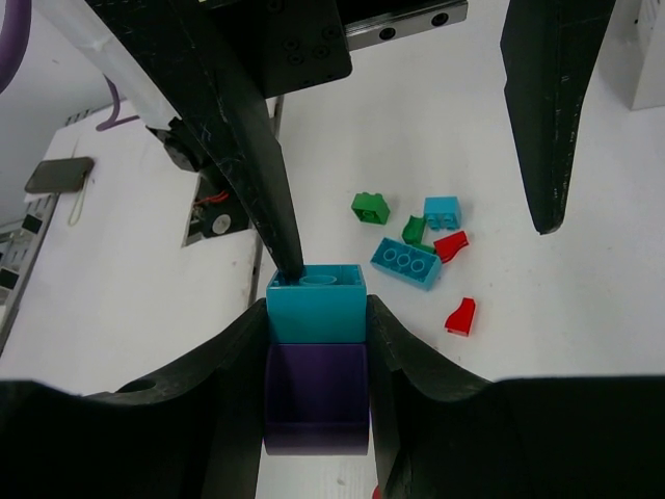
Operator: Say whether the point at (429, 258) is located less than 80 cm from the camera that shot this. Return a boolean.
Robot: True
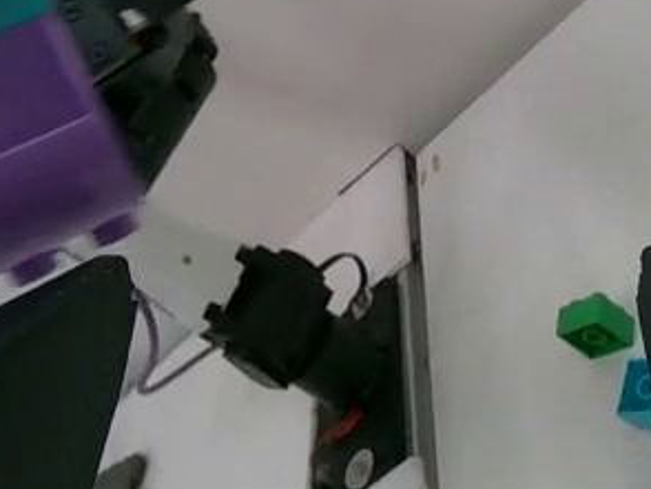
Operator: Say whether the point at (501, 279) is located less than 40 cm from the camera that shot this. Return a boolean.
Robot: False
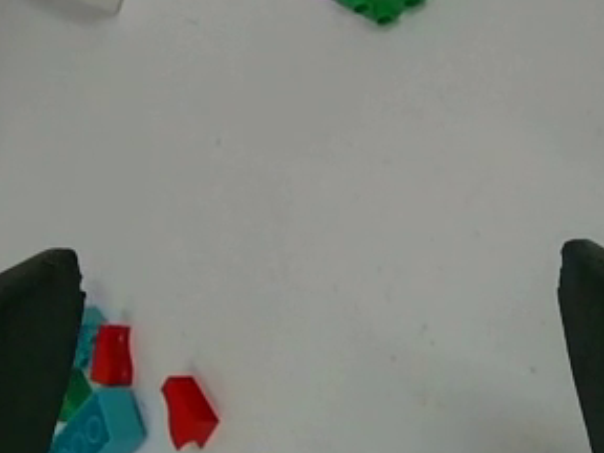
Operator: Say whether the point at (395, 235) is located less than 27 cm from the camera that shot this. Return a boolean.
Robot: False
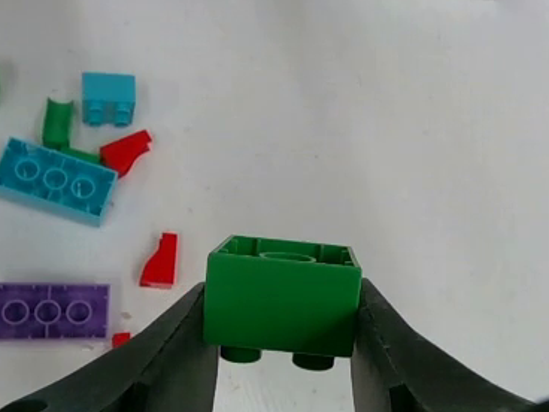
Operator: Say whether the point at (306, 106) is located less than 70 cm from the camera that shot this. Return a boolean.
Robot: True
